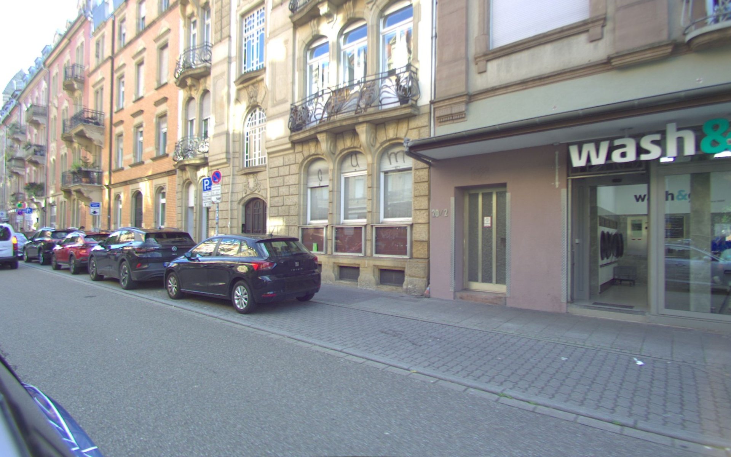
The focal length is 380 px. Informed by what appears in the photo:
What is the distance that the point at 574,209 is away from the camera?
6.76m

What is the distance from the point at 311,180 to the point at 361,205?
2.09 m

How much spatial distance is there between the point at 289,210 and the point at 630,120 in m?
8.83

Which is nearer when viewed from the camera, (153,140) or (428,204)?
(428,204)

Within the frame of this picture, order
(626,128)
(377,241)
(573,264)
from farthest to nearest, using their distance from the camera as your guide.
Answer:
(377,241), (573,264), (626,128)

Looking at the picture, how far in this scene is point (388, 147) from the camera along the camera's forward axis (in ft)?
31.9

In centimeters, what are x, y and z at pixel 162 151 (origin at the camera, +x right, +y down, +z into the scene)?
(-975, -365, 1878)

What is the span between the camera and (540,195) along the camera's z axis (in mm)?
6968

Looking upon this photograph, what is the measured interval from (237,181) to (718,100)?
1286cm

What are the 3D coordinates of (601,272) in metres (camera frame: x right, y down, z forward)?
(5.04, 0.93, 7.92)

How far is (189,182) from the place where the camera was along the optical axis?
1650cm

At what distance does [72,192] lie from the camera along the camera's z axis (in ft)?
77.1

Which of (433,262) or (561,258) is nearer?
(561,258)

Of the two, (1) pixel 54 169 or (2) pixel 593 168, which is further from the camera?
(1) pixel 54 169

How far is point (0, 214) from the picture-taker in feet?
152

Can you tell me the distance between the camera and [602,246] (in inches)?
314

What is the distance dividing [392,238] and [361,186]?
192 centimetres

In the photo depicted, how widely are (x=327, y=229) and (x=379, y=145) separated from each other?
2765 millimetres

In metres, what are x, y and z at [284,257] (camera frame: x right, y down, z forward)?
(-1.40, 0.55, 7.08)

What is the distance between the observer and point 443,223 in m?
8.24

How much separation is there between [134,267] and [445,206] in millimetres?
7547

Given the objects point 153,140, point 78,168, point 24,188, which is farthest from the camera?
point 24,188

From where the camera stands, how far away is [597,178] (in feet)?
23.3
